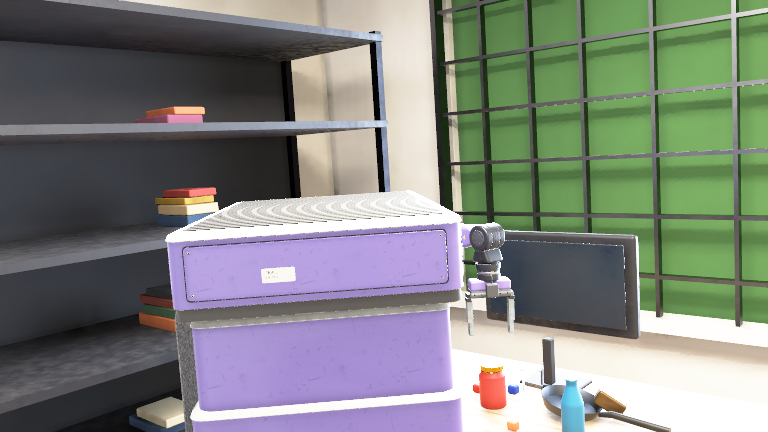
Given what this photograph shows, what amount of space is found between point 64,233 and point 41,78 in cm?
63.1

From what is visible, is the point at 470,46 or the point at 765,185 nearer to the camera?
the point at 765,185

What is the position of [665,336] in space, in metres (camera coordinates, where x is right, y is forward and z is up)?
(1.198, 2.859, -0.513)

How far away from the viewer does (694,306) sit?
9.235 ft

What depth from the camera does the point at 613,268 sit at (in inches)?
80.27

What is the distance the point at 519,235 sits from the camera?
7.400 ft

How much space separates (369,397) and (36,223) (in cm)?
207.3

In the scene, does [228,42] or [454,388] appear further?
[228,42]

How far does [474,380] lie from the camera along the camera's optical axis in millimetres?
2290

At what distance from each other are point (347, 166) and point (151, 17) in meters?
1.792

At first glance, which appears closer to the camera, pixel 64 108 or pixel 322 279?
pixel 322 279

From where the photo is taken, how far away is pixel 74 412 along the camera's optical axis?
2.815m

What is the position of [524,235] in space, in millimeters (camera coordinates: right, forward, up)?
(469, 2243, -65)

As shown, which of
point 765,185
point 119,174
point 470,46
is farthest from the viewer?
point 470,46

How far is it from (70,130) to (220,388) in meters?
1.300

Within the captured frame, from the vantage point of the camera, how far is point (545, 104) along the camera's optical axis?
3.005m

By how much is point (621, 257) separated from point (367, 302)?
1.158 metres

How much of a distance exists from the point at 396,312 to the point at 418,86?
8.470 ft

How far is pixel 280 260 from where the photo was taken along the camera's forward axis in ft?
3.628

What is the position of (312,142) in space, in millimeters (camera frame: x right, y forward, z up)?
(-420, 3946, 432)

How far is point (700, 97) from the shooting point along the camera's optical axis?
8.881 feet

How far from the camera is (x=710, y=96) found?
268.2 cm

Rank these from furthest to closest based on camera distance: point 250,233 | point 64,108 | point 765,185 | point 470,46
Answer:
1. point 470,46
2. point 64,108
3. point 765,185
4. point 250,233
